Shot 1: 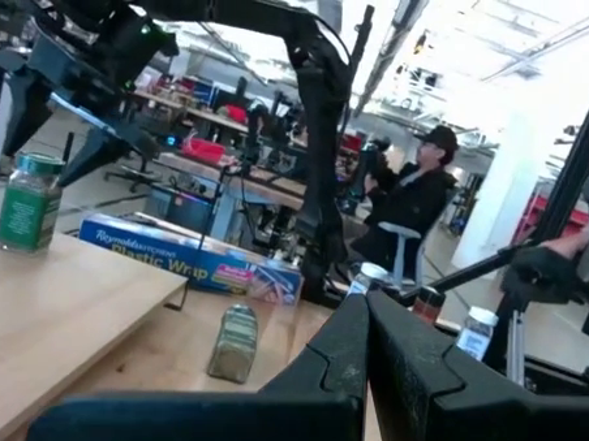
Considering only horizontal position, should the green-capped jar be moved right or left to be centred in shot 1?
Right
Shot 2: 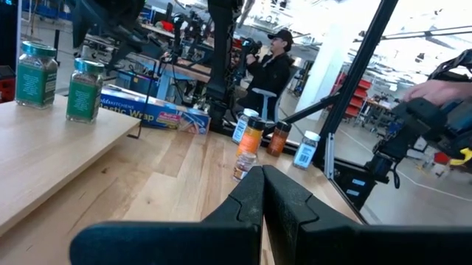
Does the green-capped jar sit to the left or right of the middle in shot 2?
Left
